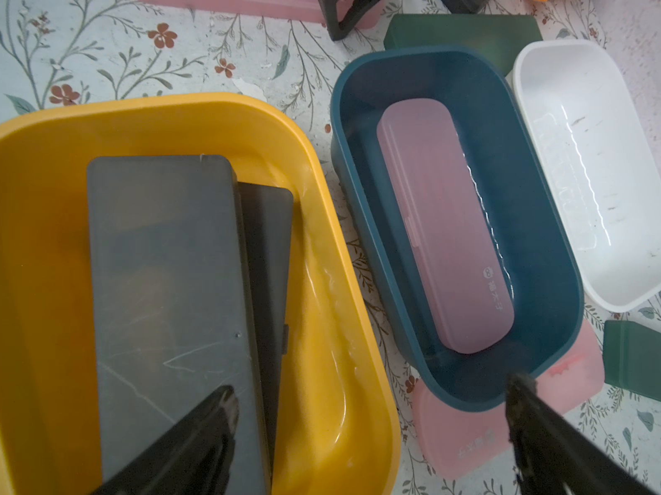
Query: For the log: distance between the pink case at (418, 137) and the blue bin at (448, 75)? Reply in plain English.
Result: That's roughly 5.8 cm.
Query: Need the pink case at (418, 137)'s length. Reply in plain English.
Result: It's about 21.8 cm long.
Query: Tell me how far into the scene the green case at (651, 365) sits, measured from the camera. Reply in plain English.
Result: I'd say 31.5 cm.
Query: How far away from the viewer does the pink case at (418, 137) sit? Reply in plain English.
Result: Roughly 25.4 cm from the viewpoint.
